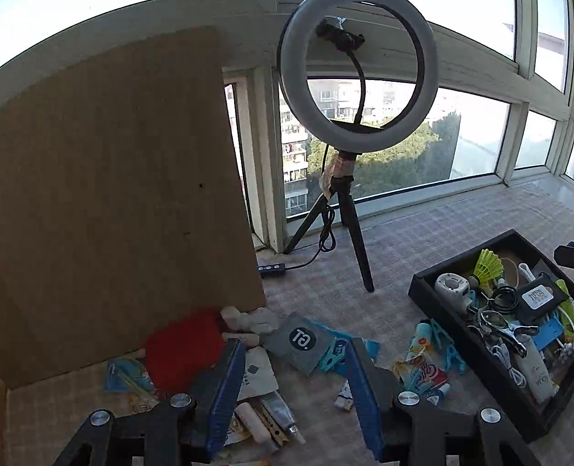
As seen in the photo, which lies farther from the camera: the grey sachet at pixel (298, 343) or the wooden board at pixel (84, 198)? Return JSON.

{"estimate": "grey sachet"}

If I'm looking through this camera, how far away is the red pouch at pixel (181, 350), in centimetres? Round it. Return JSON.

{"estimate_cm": 33}

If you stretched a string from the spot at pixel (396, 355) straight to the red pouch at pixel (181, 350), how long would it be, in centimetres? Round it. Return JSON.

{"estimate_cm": 29}

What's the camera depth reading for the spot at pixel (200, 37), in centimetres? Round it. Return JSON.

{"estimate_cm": 27}

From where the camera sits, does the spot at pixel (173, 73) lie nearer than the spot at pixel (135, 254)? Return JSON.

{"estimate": true}

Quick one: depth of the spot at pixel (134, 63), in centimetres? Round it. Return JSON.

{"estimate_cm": 25}

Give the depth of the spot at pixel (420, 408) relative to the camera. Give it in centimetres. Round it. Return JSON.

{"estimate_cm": 6}

